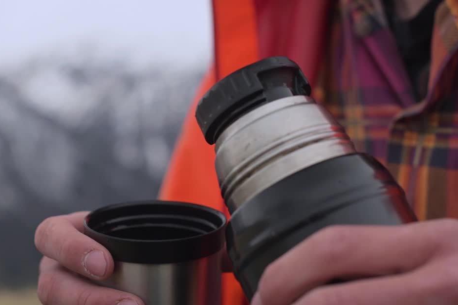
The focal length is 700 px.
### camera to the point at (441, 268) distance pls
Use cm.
30.2 cm

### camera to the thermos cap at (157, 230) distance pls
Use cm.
44.5 cm

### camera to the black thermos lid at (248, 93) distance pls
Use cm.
33.8 cm

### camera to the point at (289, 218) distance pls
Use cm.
32.0 cm

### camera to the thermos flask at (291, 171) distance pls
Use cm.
32.5 cm

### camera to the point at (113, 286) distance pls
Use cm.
39.3 cm

